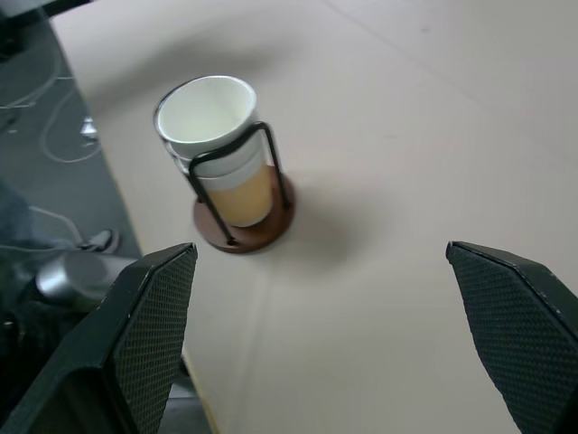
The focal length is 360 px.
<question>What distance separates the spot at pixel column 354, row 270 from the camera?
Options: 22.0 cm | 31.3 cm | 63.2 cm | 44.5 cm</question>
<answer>31.3 cm</answer>
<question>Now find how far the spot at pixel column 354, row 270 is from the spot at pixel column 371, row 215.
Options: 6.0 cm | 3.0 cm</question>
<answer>6.0 cm</answer>
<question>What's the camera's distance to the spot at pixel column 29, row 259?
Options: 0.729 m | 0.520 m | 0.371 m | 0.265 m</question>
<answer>0.520 m</answer>
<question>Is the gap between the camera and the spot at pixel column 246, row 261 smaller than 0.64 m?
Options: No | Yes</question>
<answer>Yes</answer>
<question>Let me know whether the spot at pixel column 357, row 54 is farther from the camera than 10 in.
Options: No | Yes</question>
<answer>Yes</answer>
